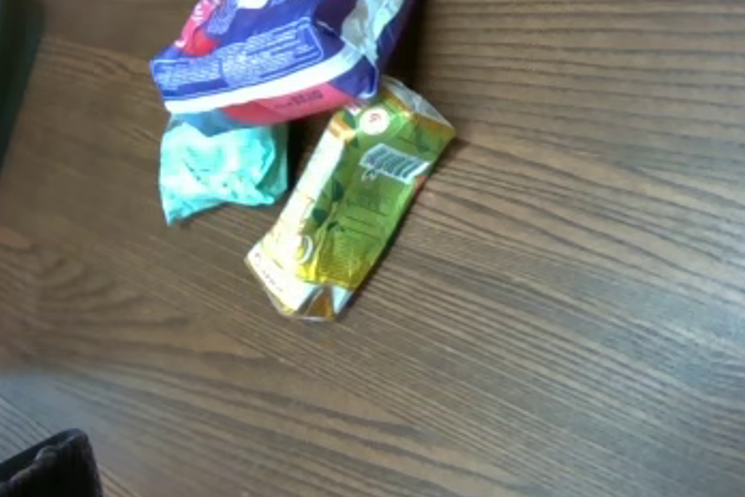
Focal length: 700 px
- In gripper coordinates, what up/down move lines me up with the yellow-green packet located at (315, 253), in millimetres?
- 98 mm down
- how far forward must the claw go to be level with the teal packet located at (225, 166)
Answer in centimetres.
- Approximately 33.0 cm
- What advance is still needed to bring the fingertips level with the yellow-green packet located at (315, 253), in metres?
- Approximately 0.251 m
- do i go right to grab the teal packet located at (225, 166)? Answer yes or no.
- No
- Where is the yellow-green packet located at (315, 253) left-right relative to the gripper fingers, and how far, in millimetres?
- 62 mm to the left
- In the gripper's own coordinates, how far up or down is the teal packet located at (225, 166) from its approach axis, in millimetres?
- 79 mm down
